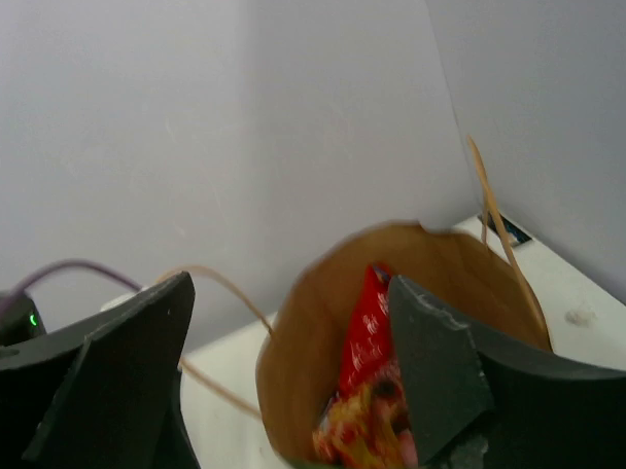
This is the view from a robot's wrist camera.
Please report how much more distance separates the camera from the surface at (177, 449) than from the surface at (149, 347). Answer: 26.7 cm
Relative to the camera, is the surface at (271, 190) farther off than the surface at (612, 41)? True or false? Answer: true
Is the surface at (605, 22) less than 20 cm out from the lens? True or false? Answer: false
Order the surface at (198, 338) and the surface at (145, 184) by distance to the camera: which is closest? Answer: the surface at (145, 184)
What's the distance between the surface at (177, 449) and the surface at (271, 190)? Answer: 41.0 cm
